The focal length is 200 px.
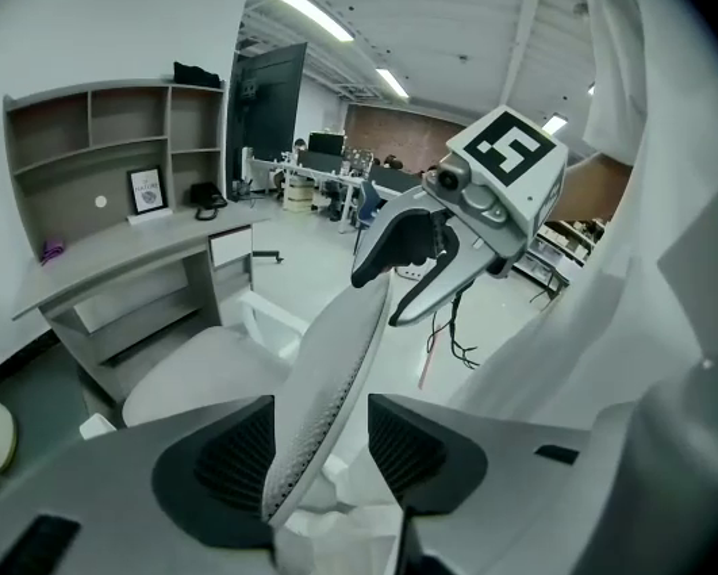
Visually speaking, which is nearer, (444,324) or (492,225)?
(492,225)

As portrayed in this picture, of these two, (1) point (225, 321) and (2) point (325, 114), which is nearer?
(1) point (225, 321)

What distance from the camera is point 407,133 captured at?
4.617 m

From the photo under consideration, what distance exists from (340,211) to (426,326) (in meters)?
2.689

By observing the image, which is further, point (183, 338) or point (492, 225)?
point (183, 338)

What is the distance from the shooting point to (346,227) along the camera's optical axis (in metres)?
3.125

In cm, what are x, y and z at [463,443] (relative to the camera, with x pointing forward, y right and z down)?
(5.3, 3.5, 4.9)

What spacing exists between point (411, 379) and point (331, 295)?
0.906 m

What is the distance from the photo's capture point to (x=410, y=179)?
87.43 inches

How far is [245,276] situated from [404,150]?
18.279 feet

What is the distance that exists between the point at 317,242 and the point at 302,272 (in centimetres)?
74.8

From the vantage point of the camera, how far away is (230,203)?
0.892 m

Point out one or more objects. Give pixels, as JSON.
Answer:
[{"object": "table", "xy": [129, 253]}]

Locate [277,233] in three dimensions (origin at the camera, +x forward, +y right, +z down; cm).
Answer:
(244.9, -103.0, -70.9)

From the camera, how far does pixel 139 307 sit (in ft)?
2.217

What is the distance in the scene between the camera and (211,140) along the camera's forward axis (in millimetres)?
729

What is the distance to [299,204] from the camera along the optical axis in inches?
131.84

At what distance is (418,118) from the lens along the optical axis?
4.354 metres
